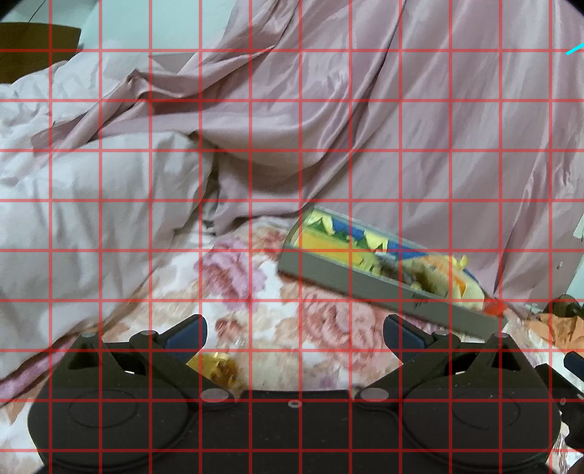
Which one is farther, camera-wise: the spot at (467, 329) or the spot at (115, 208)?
spot at (467, 329)
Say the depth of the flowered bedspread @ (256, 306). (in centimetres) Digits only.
35.5
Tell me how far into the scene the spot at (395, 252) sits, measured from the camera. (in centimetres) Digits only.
53.5
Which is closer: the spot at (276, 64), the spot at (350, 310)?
spot at (350, 310)
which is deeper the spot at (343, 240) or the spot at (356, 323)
spot at (343, 240)
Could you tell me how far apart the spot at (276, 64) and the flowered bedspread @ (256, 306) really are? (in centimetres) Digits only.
44.9
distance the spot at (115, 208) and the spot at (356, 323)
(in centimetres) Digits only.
31.9
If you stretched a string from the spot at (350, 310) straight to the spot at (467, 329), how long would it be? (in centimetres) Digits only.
17.5
